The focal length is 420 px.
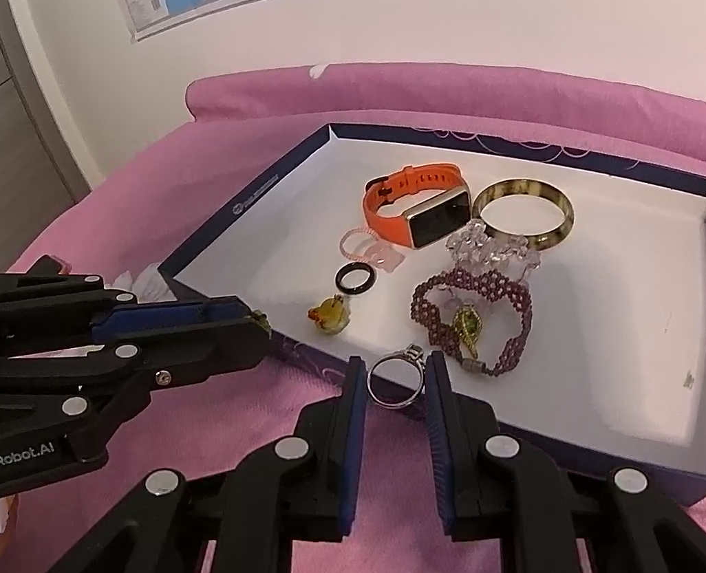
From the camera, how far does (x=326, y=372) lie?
0.586ft

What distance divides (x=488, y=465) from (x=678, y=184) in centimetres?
22.5

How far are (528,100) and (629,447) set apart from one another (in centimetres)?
27.8

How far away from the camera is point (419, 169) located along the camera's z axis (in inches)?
10.48

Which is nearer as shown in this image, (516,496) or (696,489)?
(516,496)

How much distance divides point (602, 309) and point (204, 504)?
18.5 cm

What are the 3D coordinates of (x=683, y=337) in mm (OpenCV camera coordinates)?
(153, 26, 151)

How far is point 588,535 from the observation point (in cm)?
6.3

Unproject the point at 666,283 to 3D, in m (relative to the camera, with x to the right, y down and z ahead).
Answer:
(0.161, 0.000, 0.174)

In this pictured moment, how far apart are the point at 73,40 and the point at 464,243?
43.61 inches

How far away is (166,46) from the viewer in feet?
1.856

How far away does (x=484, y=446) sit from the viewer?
76mm

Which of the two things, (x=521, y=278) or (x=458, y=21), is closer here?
(x=521, y=278)

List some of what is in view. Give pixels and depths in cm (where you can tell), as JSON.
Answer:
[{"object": "pink flowered bedspread", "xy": [689, 569], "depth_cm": 4.0}, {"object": "silver ring", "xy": [394, 379]}]

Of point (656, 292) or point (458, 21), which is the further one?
point (458, 21)

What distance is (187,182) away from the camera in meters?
0.378

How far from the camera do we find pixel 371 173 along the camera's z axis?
0.994ft

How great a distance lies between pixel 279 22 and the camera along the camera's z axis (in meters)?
0.415
